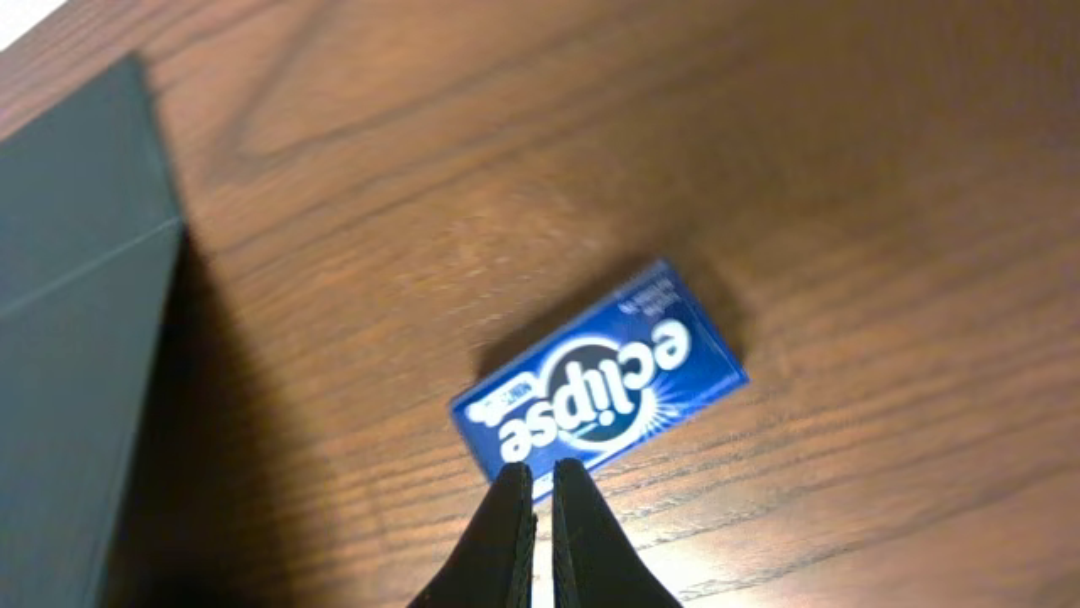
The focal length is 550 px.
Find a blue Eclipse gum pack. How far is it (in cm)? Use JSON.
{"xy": [635, 365], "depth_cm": 14.4}
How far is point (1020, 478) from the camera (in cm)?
13.7
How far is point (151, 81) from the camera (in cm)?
22.5
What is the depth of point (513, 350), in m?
0.178
